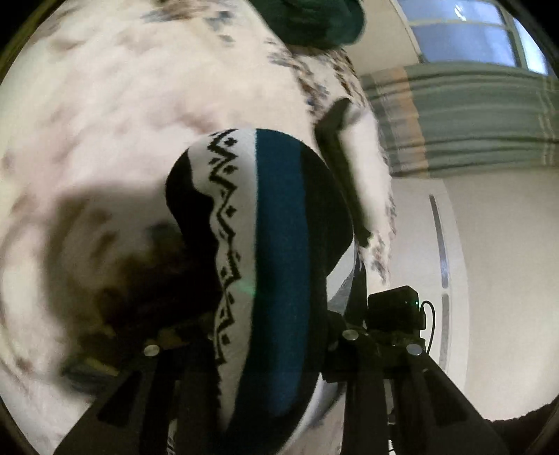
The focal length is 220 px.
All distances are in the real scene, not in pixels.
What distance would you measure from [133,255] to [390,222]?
1.05 m

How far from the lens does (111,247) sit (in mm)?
91

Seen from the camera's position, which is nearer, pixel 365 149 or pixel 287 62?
pixel 287 62

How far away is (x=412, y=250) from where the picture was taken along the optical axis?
1.02m

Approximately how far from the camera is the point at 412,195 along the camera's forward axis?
48.80 inches

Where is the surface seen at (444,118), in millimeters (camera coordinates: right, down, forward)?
(1080, -782, 940)

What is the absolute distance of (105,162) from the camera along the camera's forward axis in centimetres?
8.7

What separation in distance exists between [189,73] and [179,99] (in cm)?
3.4

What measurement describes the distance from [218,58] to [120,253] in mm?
208

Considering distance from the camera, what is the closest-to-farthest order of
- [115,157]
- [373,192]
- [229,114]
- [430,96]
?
1. [115,157]
2. [229,114]
3. [373,192]
4. [430,96]

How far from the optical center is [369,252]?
555 mm

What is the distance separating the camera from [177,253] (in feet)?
0.42

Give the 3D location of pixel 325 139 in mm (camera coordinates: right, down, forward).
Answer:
(82, -182, 364)

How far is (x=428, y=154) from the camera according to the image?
3.906ft

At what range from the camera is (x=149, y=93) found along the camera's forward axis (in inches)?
4.15

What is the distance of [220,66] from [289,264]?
8.80 inches

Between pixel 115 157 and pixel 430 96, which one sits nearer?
pixel 115 157
